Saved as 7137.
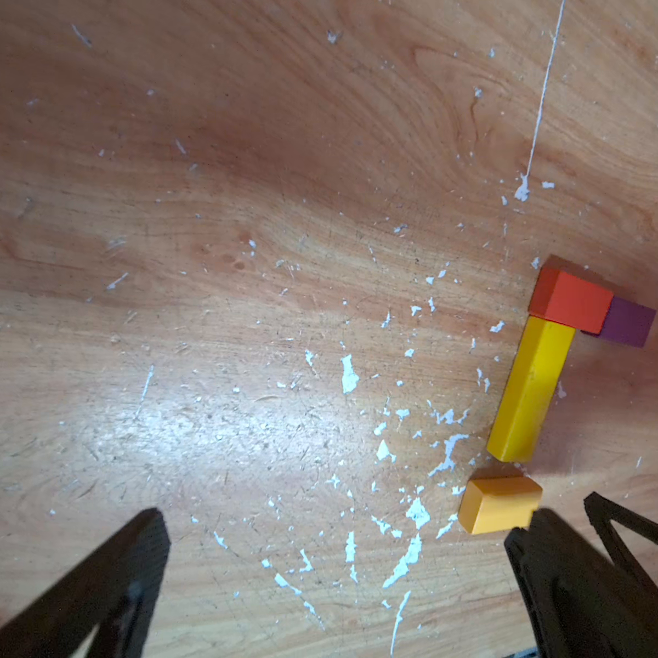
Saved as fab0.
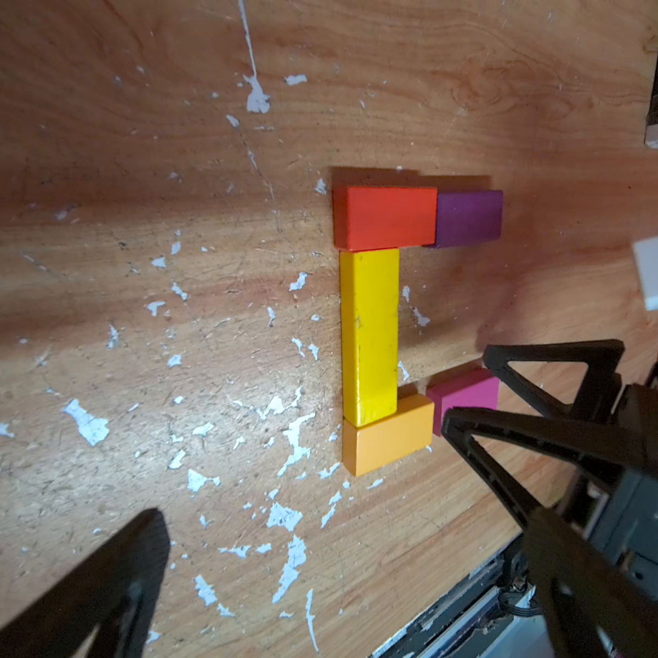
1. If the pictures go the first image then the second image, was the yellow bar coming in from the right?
Yes.
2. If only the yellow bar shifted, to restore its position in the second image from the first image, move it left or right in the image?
Left.
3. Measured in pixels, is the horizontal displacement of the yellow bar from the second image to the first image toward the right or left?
Right.
